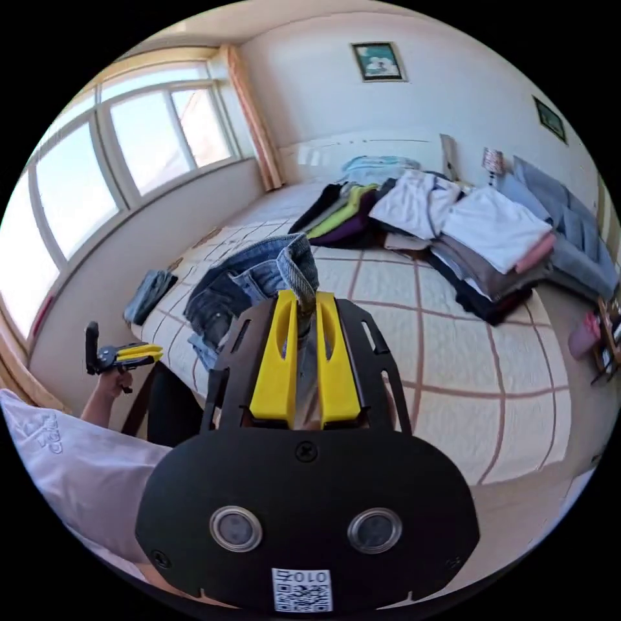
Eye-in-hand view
From the viewpoint of this photo, pixel [378, 423] is 2.2 inches away.
Of pixel [461, 275] and pixel [190, 457], the one in front from the camera's view is pixel [190, 457].
In this image, pixel [399, 334] is behind pixel [356, 377] by roughly 11.0 inches.
Pixel [455, 398] has a depth from the camera of 9.8 inches.
Pixel [183, 239] is at a depth of 41.8 inches.
Pixel [455, 398] and pixel [356, 377] sit about 12.9 inches from each other.
